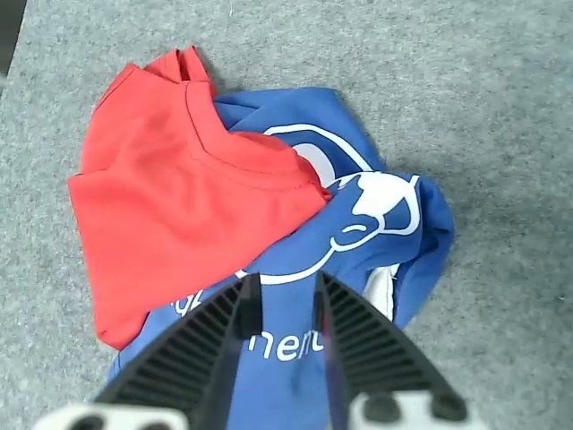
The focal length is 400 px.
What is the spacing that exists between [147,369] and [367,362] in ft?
0.158

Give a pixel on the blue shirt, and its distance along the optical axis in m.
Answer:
(376, 206), 0.194 m

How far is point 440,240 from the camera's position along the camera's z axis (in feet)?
0.671

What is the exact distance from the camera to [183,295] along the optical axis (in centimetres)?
22.4

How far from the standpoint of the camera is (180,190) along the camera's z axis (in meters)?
0.221

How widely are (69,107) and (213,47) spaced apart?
0.138m

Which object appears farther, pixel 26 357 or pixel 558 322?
pixel 26 357

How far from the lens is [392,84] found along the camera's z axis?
278 millimetres

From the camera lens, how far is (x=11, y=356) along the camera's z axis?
0.322 metres

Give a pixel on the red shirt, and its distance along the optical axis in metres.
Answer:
(180, 198), 0.220 metres

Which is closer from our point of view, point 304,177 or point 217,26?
point 304,177

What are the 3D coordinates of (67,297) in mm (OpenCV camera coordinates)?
(-171, 65, 319)

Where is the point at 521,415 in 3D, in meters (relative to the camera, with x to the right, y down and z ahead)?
(0.132, 0.112, 0.226)

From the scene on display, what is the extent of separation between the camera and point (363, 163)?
0.845ft

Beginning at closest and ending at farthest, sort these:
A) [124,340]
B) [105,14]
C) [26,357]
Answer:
1. [124,340]
2. [26,357]
3. [105,14]

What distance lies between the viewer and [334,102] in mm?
266

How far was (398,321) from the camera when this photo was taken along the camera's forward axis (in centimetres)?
23.3

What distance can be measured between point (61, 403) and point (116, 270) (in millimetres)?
127

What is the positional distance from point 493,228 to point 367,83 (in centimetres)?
12.7
